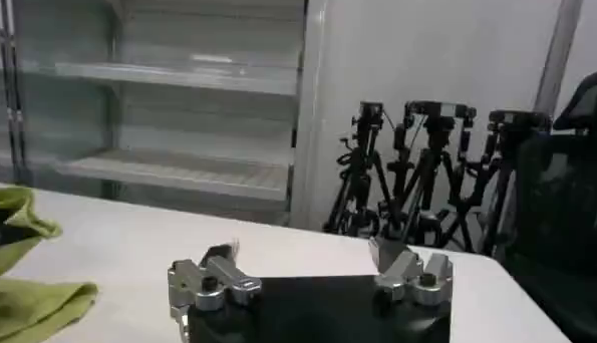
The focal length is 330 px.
The depth at the spot at (154, 214) is 2 feet.
The estimated depth of the spot at (503, 226) from the camera is 4 feet.
Weighing the spot at (176, 224) against the spot at (250, 72) for camera distance, the nearer is the spot at (176, 224).
The distance from the camera to the spot at (543, 38) comes out to 5 feet.
